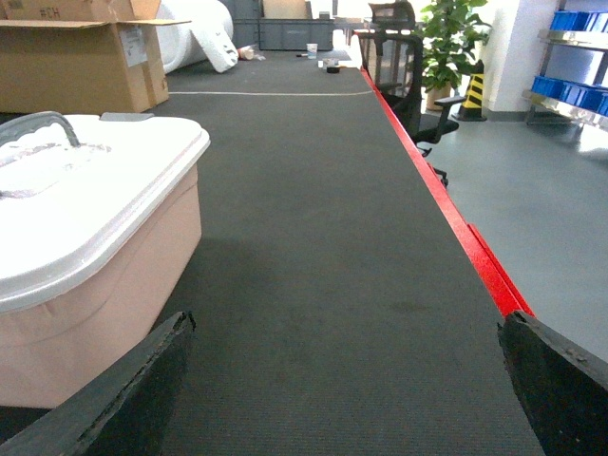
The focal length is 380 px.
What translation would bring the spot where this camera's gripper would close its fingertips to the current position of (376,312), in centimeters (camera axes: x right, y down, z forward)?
(6.4, 6.0, 31.3)

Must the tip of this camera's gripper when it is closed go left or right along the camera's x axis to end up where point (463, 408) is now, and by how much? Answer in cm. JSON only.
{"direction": "right", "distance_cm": 11.9}

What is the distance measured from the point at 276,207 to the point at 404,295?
0.917 ft

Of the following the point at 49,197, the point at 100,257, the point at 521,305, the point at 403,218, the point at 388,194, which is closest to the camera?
the point at 100,257

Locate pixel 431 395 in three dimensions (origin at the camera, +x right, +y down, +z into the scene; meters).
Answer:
(0.106, 0.138, 0.327)

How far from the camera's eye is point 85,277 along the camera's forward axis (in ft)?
0.77

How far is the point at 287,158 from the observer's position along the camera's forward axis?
0.84m

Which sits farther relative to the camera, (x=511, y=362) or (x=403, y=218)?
(x=403, y=218)

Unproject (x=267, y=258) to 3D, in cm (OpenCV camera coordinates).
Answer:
(-5.5, 3.0, 50.1)

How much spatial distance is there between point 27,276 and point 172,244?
0.19 m

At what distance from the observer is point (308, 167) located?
79.1 centimetres

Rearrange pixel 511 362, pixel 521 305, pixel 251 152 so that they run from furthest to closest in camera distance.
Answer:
pixel 251 152, pixel 521 305, pixel 511 362

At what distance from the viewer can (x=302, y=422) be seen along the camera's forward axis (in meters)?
0.31

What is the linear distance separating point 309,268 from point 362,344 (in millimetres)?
138

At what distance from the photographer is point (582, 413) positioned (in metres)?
0.07

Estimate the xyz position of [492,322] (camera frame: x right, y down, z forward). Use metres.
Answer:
(0.194, 0.091, 0.400)

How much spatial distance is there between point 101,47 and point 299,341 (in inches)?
41.26

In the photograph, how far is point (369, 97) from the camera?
1363 mm

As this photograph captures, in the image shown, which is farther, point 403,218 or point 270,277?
point 403,218

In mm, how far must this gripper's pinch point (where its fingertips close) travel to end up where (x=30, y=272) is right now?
202

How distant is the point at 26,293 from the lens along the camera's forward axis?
0.21m

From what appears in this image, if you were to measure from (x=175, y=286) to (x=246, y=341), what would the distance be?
127 mm

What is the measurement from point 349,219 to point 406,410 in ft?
1.08

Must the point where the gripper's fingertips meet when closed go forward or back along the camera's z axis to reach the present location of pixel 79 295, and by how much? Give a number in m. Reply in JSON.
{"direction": "forward", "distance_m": 0.145}

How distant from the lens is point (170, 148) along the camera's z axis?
38.1 centimetres

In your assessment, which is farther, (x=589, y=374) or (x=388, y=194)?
(x=388, y=194)

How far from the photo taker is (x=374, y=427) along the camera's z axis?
30.3 centimetres
